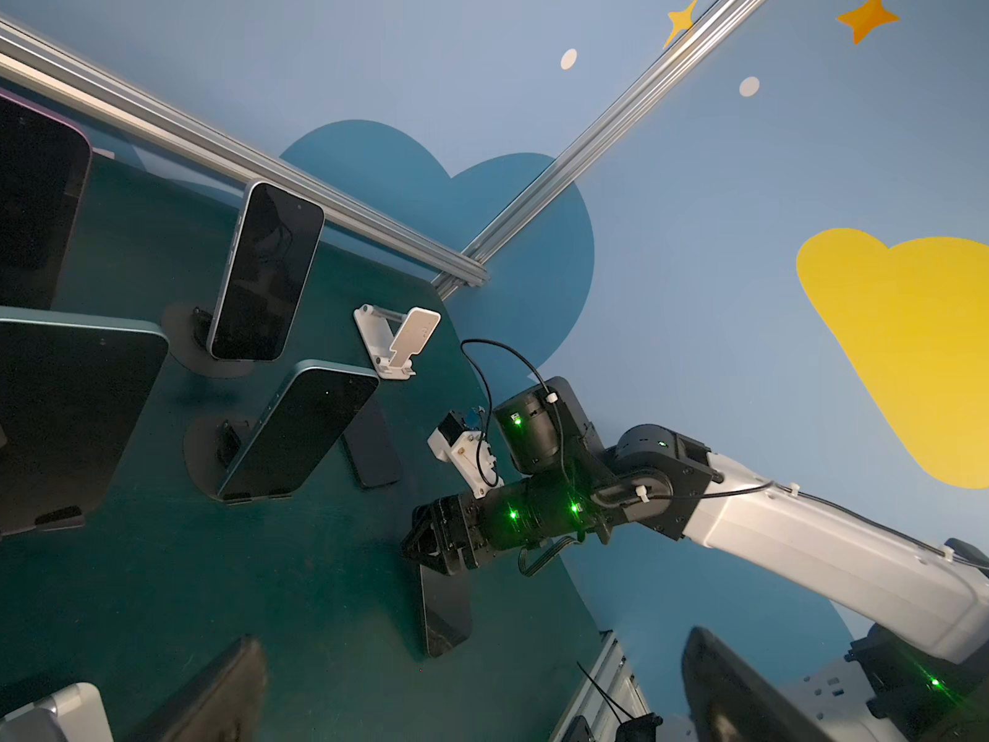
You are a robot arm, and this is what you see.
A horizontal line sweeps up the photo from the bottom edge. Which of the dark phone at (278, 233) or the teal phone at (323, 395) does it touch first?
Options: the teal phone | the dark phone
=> the teal phone
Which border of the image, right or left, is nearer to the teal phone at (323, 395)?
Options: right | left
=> left
